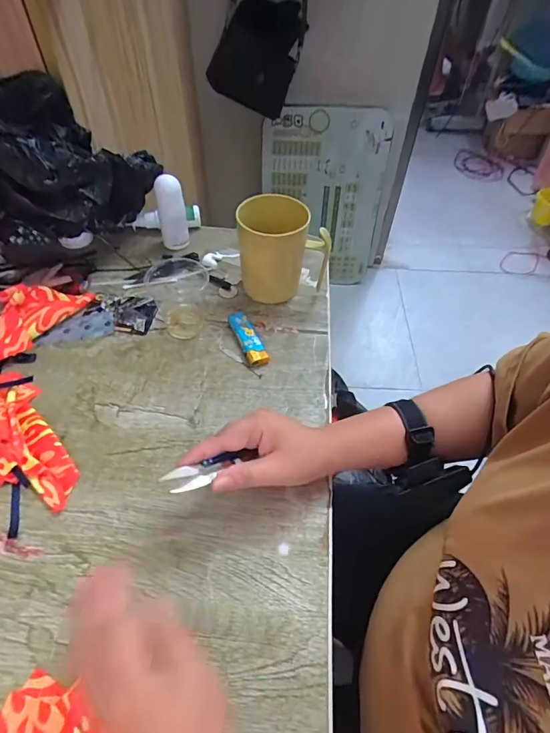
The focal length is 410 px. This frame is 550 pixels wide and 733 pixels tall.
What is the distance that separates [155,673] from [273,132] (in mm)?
1373

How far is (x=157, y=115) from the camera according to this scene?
774mm

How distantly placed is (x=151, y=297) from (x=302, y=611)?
39.3cm

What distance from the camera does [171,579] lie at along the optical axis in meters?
0.33

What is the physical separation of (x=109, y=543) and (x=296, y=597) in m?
0.16

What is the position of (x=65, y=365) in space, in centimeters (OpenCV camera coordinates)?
(-23.3, -0.1, 46.1)

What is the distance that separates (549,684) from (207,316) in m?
0.44

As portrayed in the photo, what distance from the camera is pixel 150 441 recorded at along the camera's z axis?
0.41m

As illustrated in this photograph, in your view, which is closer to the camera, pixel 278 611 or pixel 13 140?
pixel 278 611

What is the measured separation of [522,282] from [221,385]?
169.7 centimetres

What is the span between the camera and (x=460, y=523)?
10.22 inches

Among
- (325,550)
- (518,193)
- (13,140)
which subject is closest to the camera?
(325,550)

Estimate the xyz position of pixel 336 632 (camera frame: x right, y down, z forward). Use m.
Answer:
(0.075, 0.322, 0.501)

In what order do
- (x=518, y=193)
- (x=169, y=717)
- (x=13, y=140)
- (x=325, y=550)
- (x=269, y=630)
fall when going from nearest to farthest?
(x=169, y=717) < (x=269, y=630) < (x=325, y=550) < (x=13, y=140) < (x=518, y=193)

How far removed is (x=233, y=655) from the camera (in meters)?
0.30

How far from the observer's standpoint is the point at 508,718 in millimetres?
194

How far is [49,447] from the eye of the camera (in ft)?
1.28

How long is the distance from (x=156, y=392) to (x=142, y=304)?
0.14 m

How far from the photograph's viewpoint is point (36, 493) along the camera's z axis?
0.37 meters

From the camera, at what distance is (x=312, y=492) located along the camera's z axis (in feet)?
1.26

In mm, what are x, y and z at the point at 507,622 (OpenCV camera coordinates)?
(118, 129, 209)

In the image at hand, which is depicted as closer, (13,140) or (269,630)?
(269,630)
